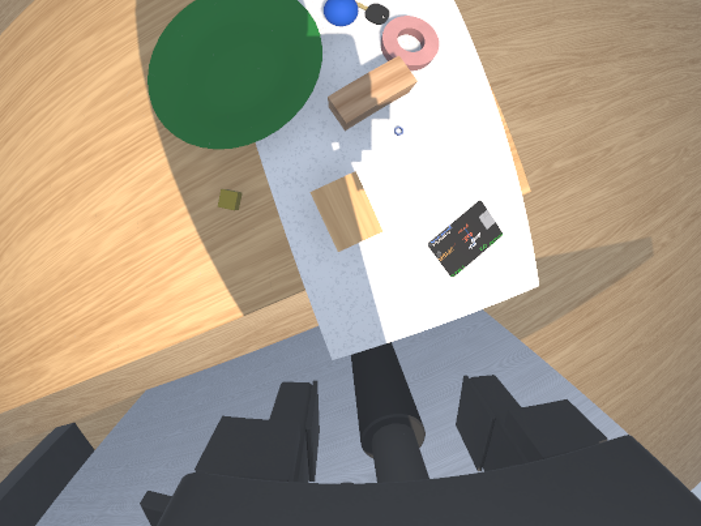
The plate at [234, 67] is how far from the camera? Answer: 13 inches
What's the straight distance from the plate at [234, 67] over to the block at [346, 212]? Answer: 9 inches
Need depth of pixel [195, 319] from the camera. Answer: 16 inches
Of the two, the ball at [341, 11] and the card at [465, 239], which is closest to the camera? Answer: the ball
